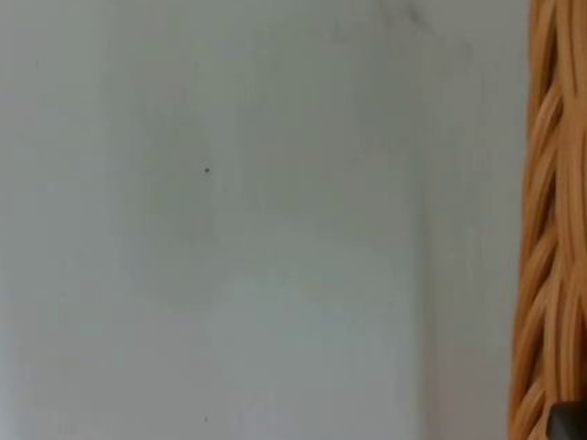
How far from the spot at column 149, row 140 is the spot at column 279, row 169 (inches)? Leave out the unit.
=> 1.4
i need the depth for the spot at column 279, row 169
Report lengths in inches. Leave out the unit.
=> 8.9
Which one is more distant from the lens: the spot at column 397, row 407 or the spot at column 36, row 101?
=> spot at column 397, row 407
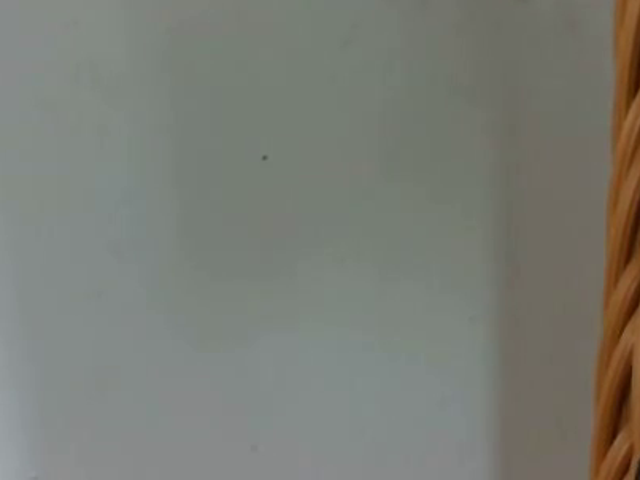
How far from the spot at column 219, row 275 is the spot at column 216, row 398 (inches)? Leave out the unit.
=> 1.1
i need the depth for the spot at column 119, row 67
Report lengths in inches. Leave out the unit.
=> 8.0
